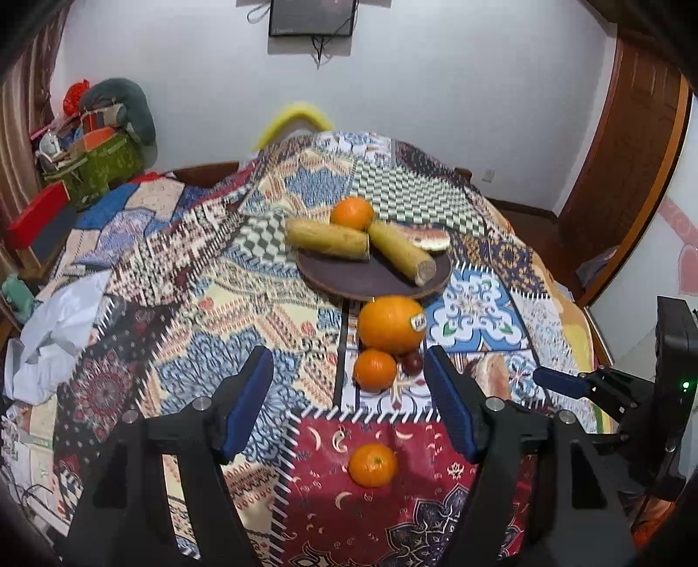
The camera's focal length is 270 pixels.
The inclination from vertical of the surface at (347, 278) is 77°.
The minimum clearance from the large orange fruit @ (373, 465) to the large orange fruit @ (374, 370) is 2.0 inches.
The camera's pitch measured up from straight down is 45°.
